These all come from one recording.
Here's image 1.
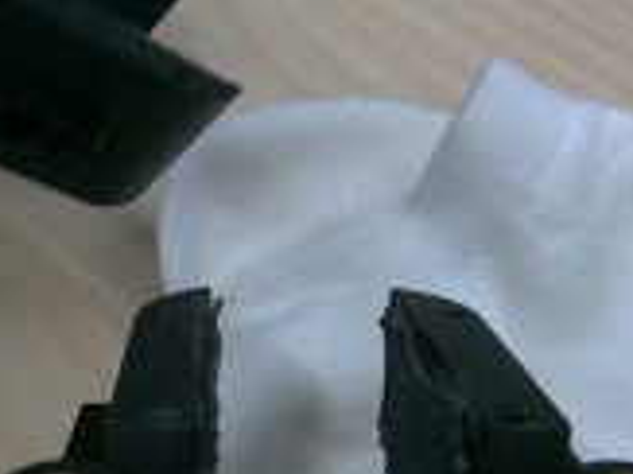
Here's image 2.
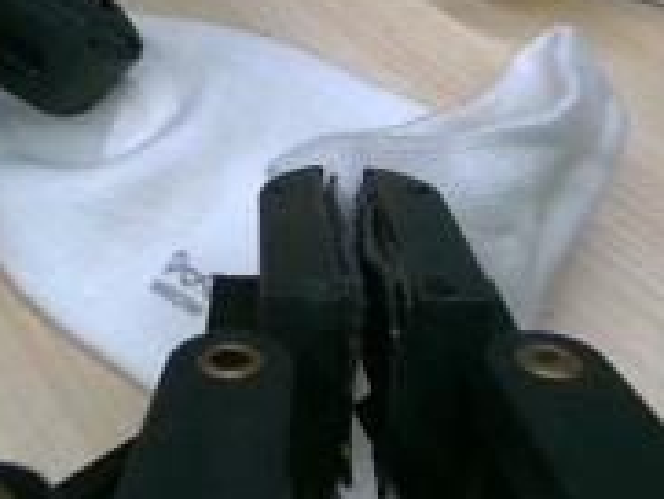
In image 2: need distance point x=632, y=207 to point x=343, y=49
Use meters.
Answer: That's roughly 0.071 m.
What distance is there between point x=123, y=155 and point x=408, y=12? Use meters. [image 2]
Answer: About 0.075 m.
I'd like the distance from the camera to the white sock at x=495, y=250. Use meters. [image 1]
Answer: Close to 0.135 m.
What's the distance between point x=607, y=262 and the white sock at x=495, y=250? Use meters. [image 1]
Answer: Estimated: 0.017 m.
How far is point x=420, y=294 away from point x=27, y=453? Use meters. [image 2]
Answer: ~0.099 m
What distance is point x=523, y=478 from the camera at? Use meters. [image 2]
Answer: The depth is 0.064 m.
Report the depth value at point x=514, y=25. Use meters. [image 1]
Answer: Around 0.188 m.
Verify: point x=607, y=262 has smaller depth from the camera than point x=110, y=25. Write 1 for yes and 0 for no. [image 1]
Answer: 0
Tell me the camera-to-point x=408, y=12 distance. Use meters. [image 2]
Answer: It's about 0.187 m away.
